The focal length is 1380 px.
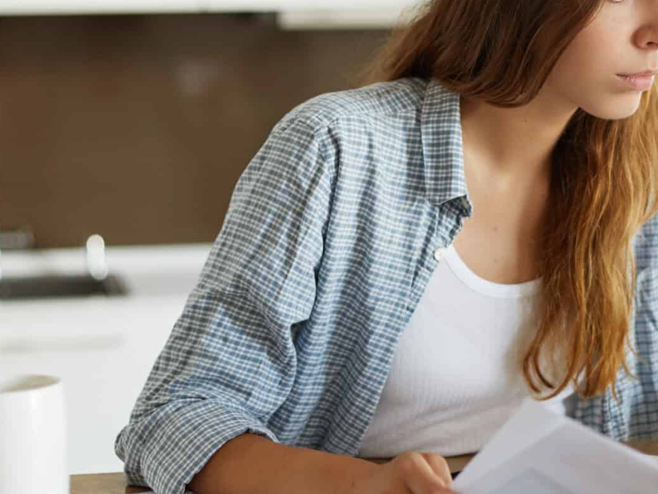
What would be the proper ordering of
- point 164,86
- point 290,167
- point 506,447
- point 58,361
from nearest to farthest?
point 506,447 → point 290,167 → point 58,361 → point 164,86

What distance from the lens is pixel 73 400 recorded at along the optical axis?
280 centimetres

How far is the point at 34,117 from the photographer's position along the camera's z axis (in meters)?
3.33

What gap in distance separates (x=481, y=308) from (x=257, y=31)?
1996 mm

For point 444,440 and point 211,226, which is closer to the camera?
point 444,440

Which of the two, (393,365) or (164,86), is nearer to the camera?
(393,365)

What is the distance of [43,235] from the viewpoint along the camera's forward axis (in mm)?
3357

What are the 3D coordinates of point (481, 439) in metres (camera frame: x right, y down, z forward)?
(0.16, 0.21, 1.48)

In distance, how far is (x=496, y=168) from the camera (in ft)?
5.12

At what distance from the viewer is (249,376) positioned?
130cm

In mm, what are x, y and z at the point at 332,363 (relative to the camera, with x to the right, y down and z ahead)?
(4, 121, 1445)

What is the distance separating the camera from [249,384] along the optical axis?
130 centimetres

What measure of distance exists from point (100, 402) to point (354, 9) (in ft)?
3.37

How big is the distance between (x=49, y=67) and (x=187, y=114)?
338 mm

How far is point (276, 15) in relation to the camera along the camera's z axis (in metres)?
3.25

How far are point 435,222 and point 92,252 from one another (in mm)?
1986

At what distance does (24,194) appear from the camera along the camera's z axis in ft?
11.0

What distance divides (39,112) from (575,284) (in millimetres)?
2107

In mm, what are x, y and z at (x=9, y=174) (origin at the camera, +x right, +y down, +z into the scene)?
(-751, -171, 3338)

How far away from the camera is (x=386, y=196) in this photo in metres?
1.43

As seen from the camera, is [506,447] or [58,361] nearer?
[506,447]

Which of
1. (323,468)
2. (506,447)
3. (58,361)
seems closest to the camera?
(506,447)

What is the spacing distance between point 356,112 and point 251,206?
6.5 inches
